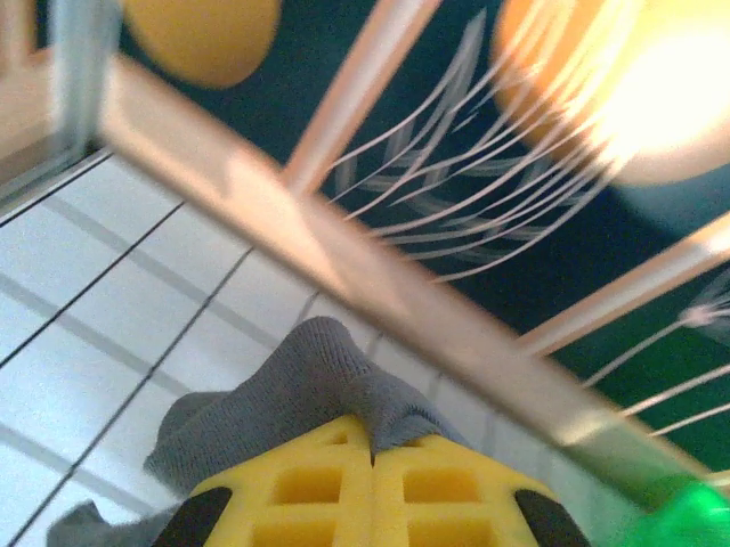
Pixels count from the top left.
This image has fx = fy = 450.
Say whether the point at x=140, y=445 is located less than 60 cm from the camera that shot this. yes
Say whether the point at x=30, y=312 is located less than 20 cm from the camera that shot this. no
Say whether the point at x=687, y=218 is located less than 30 cm from the camera that shot this. no
Say whether the point at x=379, y=317 is located less than 100 cm from the camera that shot this. yes
Say whether the point at x=275, y=34 is located less than 30 cm from the camera that shot this. no
Say whether the point at x=587, y=374 is located less than 140 cm from the camera that shot this. yes
Depth estimate for the point at x=397, y=62, please. around 39.6 cm
Between the point at x=379, y=317 and the point at x=687, y=218, how far is it? around 35.4 cm
